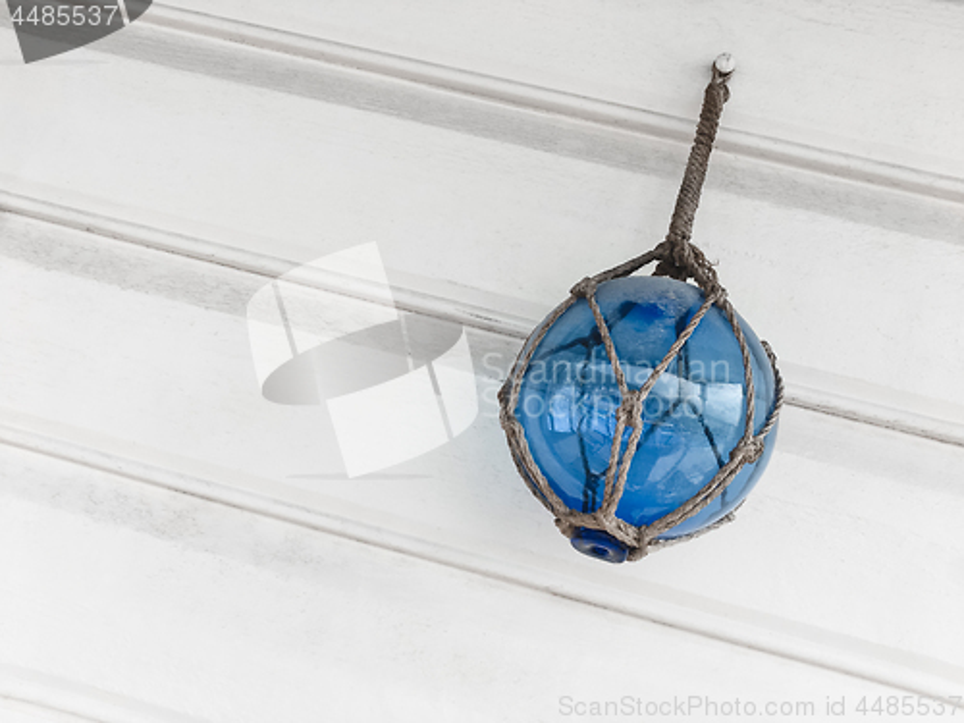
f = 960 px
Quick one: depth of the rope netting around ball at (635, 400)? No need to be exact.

The range from the camera to the rope netting around ball at (635, 400) is 413 mm.

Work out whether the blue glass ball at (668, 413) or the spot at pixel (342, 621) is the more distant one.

Between the blue glass ball at (668, 413) and the spot at pixel (342, 621), the more distant from the lens is the spot at pixel (342, 621).

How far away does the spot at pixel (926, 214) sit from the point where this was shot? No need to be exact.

The photo places the spot at pixel (926, 214) at a depth of 543 mm.

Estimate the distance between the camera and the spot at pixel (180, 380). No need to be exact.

The z-distance from the camera to the spot at pixel (180, 380) is 564 mm.

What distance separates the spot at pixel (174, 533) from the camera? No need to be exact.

The distance from the camera to the spot at pixel (174, 533) comes out to 557 mm.

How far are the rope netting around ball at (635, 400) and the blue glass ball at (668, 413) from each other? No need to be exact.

Between the rope netting around ball at (635, 400) and the blue glass ball at (668, 413), the distance is 17 mm.

